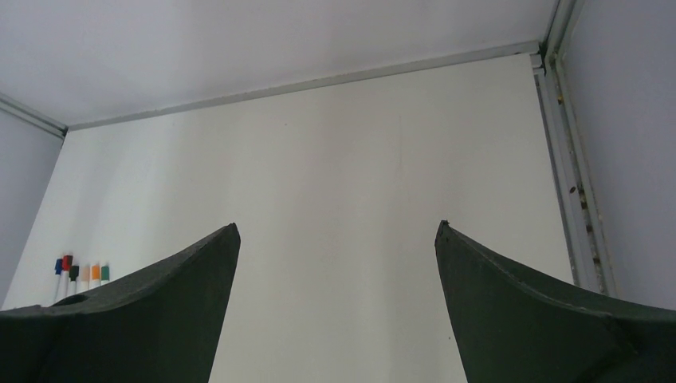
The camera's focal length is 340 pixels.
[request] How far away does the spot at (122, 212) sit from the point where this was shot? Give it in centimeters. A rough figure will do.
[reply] ~74 centimeters
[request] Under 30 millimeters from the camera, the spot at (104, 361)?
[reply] No
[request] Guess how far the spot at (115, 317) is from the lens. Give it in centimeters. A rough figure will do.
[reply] ~7 centimeters
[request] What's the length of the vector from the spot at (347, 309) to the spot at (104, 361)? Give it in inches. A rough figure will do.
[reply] ~19 inches
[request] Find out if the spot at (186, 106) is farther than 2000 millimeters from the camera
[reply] No
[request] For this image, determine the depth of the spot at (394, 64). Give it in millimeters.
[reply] ~655 millimeters
